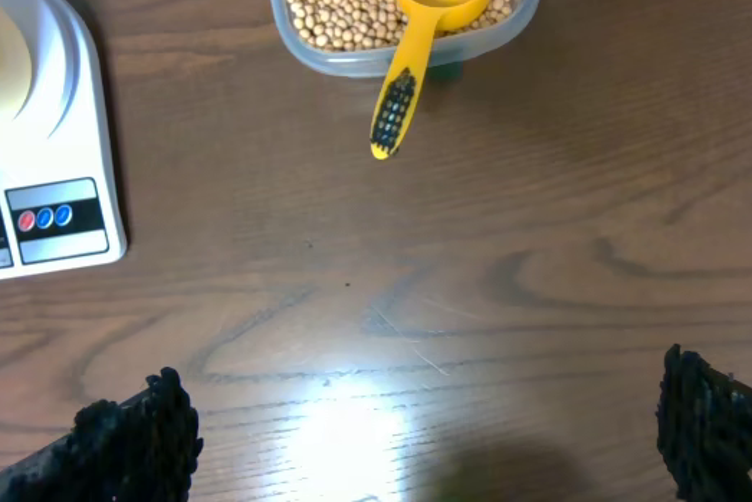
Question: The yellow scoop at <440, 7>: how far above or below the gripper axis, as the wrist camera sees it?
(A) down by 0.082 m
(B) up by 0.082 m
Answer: B

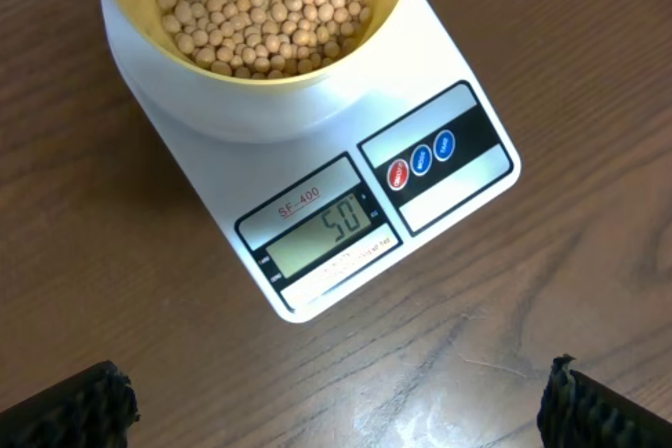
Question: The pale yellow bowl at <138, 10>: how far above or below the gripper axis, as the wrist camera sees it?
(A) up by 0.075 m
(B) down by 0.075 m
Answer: A

